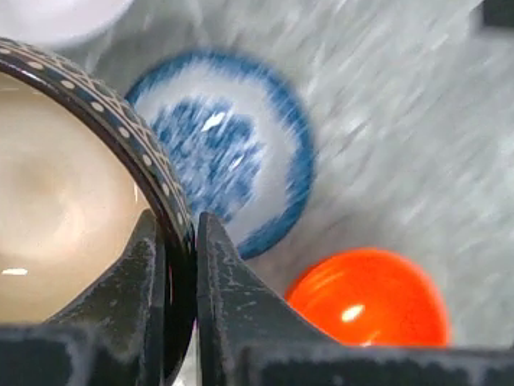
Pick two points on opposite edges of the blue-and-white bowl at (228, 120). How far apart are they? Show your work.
Real span ≈ 11.5 cm
Edges: (186, 53), (288, 232)
Span in pixels = √((288 − 186)² + (232 − 53)²) = 206 px
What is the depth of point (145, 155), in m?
0.118
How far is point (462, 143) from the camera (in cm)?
42.2
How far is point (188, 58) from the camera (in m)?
0.315
